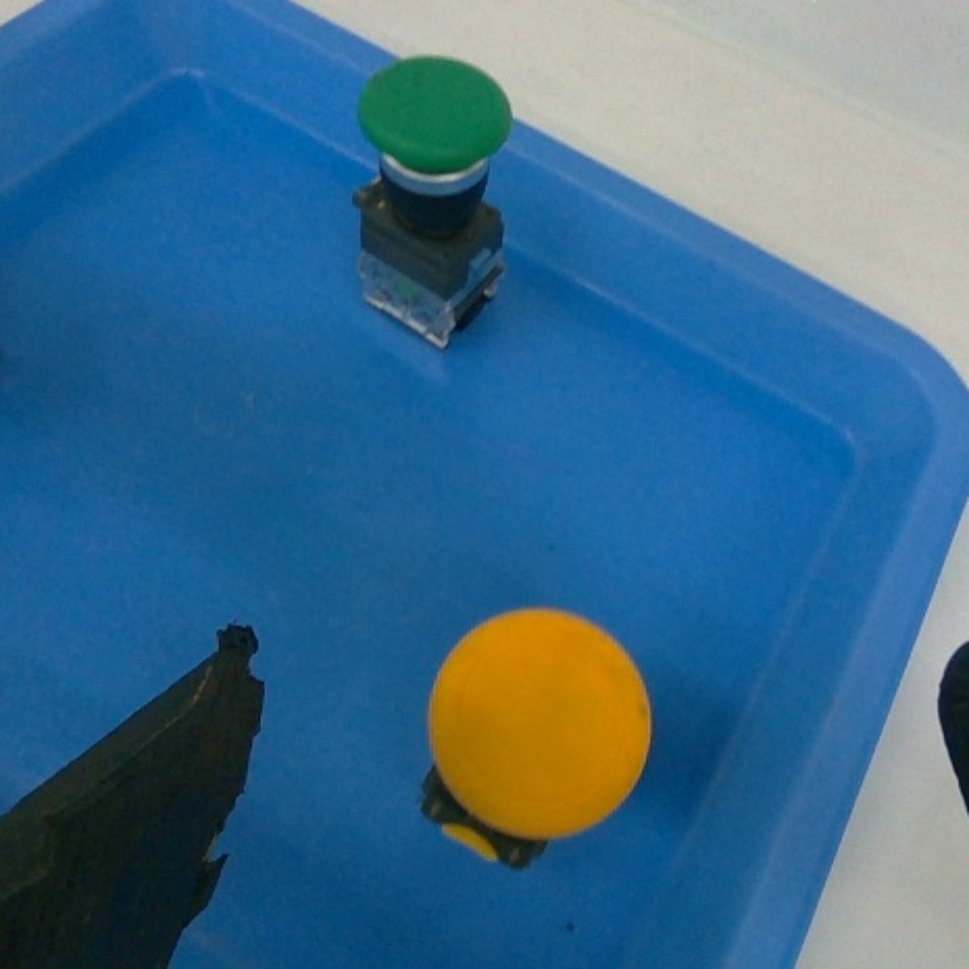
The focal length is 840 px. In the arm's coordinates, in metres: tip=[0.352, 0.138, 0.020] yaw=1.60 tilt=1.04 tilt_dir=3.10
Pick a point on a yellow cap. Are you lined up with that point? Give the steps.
Yellow cap: at (536, 722)
Going straight down, the gripper lands at: (551, 745)
Error right in the image: about -0.003 m
Error up in the image: about 0.004 m
Image right, in the arm's axes = (cos(yaw), sin(yaw)) = (cos(1.60), sin(1.60)) = (-0.029, 1.000)
Image up, in the arm's axes = (-sin(yaw), cos(yaw)) = (-1.000, -0.029)
Move = error right * image right + error up * image up = -0.003 * (-0.029, 1.000) + 0.004 * (-1.000, -0.029) = (-0.004, -0.003) m
Target = tip + move = (0.352, 0.138) + (-0.004, -0.003) = (0.348, 0.135) m
Length of the move = sqrt((-0.004)^2 + (-0.003)^2) = 0.005 m
Lined up (within 0.02 m)? 0.005 < 0.02, so yes
